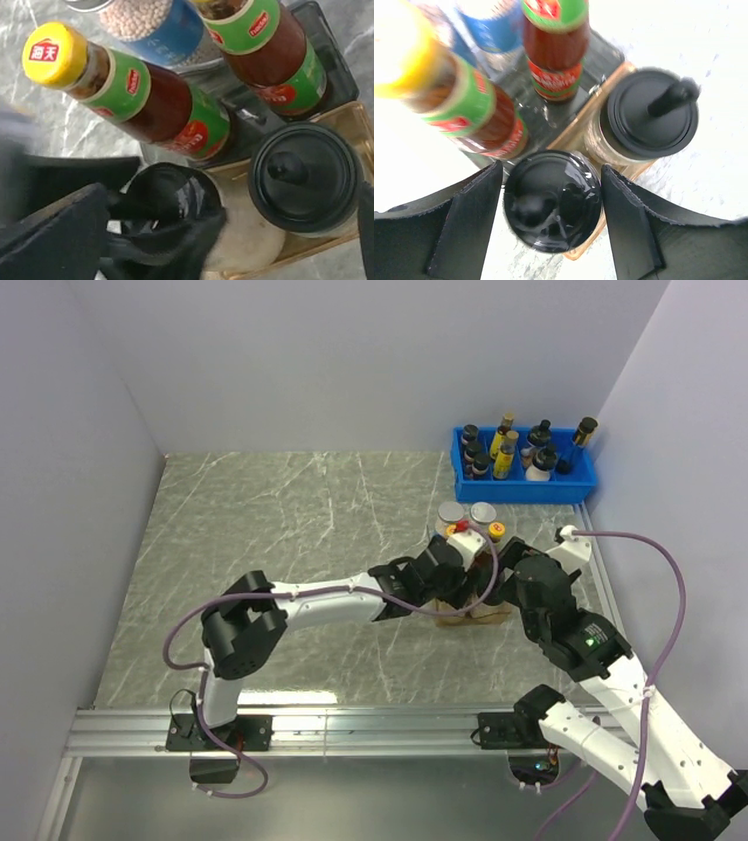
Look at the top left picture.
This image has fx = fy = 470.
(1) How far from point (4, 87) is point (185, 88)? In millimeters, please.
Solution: I'd say 294 millimeters.
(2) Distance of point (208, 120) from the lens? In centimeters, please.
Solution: It's about 34.4 centimeters away.
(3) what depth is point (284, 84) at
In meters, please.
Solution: 0.300 meters or so.
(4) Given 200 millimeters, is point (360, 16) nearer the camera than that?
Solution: No
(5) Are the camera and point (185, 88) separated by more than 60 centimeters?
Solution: No
